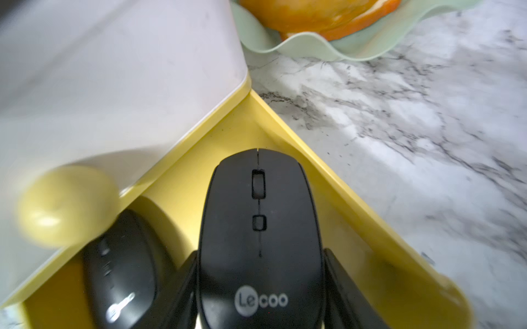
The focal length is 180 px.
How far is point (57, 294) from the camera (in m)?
0.125
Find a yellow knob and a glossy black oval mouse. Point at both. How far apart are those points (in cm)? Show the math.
Yellow knob: pixel (68, 207), depth ≈ 6.3 cm
Glossy black oval mouse: pixel (260, 288), depth ≈ 7.2 cm
Difference across the image ≈ 7.3 cm
Depth difference = 7.2 - 6.3 = 0.9 cm
Straight-line distance = sqrt(difference across the image^2 + depth difference^2) = sqrt(7.3^2 + 0.9^2) = 7.4 cm
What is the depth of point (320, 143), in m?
0.169
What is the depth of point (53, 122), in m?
0.061
